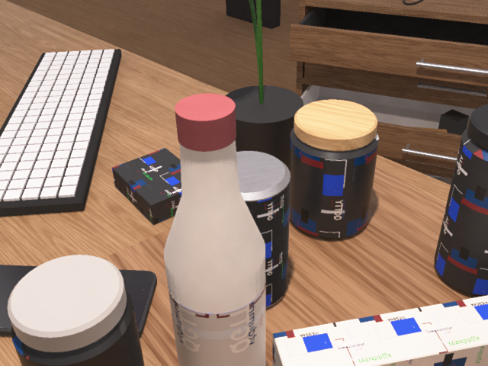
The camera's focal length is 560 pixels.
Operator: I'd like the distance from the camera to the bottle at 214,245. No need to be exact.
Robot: ~30 cm
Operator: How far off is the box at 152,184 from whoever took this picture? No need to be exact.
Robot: ~59 cm
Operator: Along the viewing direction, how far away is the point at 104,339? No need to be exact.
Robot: ~29 cm
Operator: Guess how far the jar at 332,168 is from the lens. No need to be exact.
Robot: ~50 cm
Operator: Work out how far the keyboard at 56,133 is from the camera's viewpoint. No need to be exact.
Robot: ~70 cm
